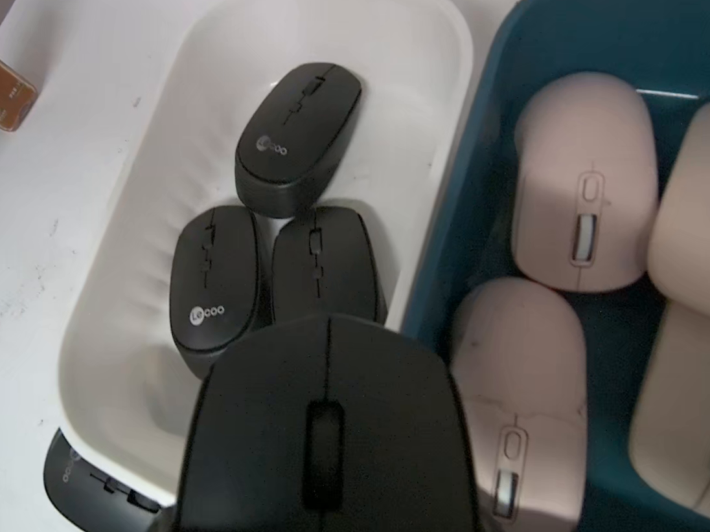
The black mouse @ x=291, y=146 — how wide is it in reality, in mm?
58 mm
How long is the black mouse @ x=291, y=146 at its longest point, in mm?
95 mm
